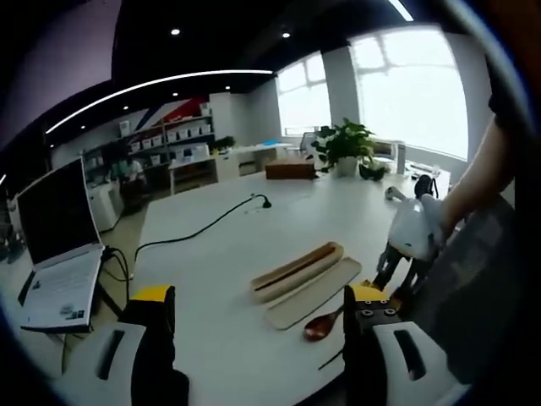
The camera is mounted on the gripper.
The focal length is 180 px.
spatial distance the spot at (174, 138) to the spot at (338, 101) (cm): 460
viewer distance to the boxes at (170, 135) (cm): 463
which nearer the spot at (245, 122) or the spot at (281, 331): spot at (281, 331)
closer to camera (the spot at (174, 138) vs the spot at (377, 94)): spot at (377, 94)
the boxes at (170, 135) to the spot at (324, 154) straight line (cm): 522
